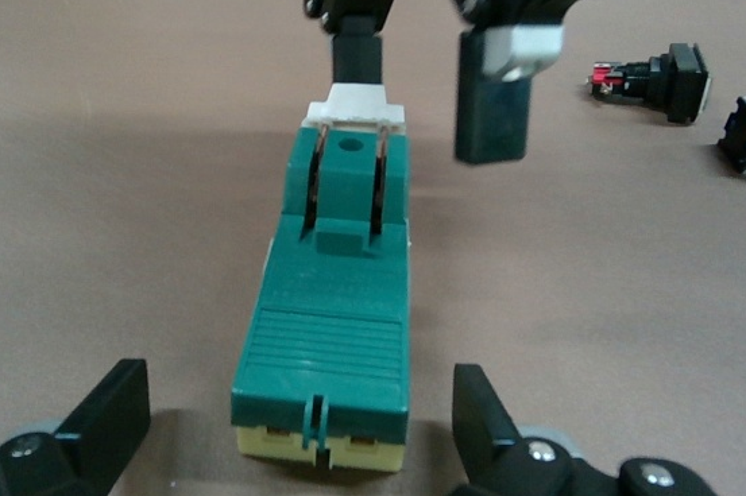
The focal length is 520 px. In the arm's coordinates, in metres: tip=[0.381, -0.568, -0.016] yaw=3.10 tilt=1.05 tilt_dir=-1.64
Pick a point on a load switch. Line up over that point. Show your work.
Load switch: pixel (332, 312)
Where the gripper would land: (300, 393)
Offset right in the picture ≈ 0.009 m
Offset up in the picture ≈ -0.002 m
Picture right, in the arm's axes = (cos(yaw), sin(yaw)) = (cos(3.10), sin(3.10)) = (-0.999, 0.042)
Picture up, in the arm's axes = (-sin(yaw), cos(yaw)) = (-0.042, -0.999)
Move = offset right × picture right + offset up × picture up = 0.009 × (-0.999, 0.042) + (-0.002) × (-0.042, -0.999) = (-0.009, 0.002) m
Target = tip + move = (0.381, -0.568) + (-0.009, 0.002) = (0.372, -0.566) m
Length of the move = √((-0.009)² + 0.002²) = 0.009 m
Lined up to begin with (within 0.02 m)? 0.009 < 0.02, so yes
